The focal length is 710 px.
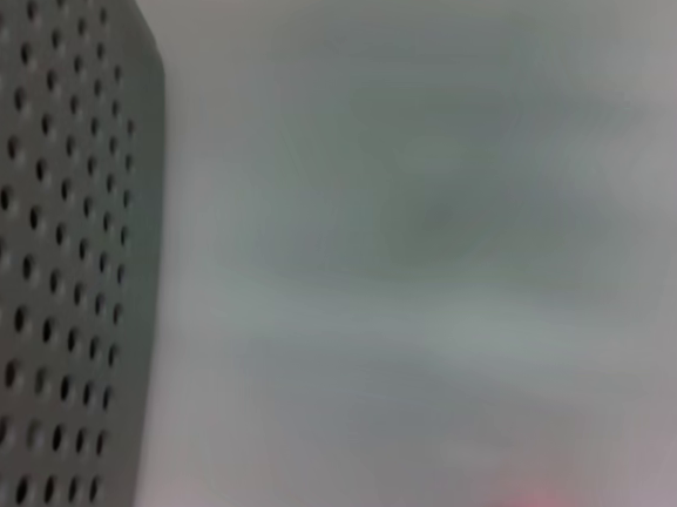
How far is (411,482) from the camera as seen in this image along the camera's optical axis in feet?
0.642

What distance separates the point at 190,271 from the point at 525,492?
115 mm

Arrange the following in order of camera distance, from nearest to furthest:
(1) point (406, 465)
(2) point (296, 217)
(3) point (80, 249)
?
(3) point (80, 249) → (1) point (406, 465) → (2) point (296, 217)

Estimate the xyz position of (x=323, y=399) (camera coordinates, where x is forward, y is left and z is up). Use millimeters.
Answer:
(205, 4, -42)

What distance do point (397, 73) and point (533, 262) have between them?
0.076 metres

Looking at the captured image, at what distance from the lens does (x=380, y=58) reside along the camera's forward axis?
23.7 cm

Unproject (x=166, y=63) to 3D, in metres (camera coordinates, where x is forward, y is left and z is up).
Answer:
(0.244, 0.059, 0.064)

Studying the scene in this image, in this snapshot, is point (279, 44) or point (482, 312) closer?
point (482, 312)

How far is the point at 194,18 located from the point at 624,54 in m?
0.143

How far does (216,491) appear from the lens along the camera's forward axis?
200mm

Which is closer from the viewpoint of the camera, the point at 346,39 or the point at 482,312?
the point at 482,312

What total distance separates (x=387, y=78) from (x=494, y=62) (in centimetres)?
3.5

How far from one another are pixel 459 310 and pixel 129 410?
0.095m

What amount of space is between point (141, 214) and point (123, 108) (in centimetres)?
2.9

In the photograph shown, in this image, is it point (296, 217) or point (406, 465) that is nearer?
point (406, 465)

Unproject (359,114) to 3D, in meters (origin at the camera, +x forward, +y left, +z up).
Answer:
(0.231, -0.007, 0.045)

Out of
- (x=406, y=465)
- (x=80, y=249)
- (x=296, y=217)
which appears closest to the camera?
(x=80, y=249)

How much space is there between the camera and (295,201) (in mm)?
224

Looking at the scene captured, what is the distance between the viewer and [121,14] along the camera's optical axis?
191mm

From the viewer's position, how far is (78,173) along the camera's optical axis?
0.161 m

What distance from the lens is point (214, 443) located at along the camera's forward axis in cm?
20.4

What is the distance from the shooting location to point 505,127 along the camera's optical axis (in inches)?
8.85

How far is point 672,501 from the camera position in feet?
0.617
